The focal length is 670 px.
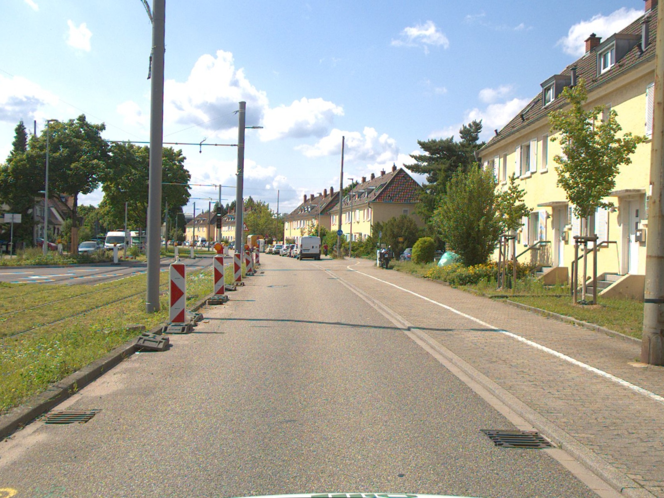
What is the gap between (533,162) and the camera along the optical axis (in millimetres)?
28219

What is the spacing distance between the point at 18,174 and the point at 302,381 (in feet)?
144

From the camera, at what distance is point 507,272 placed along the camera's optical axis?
85.1 feet

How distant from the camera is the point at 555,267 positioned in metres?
24.1

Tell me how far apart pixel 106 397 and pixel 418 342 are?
5.40 metres

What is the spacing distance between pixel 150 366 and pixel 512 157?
84.4 ft

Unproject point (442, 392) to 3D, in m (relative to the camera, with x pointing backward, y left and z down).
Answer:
(-7.12, -1.17, 1.45)

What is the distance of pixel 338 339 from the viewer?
1086 centimetres

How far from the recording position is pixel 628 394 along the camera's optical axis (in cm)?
709

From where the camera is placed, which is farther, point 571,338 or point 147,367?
point 571,338

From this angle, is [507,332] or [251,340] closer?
[251,340]

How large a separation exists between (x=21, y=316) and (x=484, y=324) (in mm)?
9952

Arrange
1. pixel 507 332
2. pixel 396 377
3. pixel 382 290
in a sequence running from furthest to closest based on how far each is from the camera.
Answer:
pixel 382 290 → pixel 507 332 → pixel 396 377

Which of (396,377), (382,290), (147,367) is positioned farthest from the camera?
(382,290)

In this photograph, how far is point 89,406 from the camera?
254 inches

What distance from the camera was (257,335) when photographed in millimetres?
11195

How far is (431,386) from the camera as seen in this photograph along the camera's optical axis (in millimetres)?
7386

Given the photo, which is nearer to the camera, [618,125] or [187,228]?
[187,228]

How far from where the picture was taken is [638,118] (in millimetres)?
19271

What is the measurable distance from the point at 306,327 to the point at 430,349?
2.84m

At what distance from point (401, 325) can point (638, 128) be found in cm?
1084

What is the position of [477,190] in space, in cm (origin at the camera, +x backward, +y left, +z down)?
(-2692, -585, -223)

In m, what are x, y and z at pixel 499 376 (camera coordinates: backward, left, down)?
(-7.89, -1.97, 1.43)
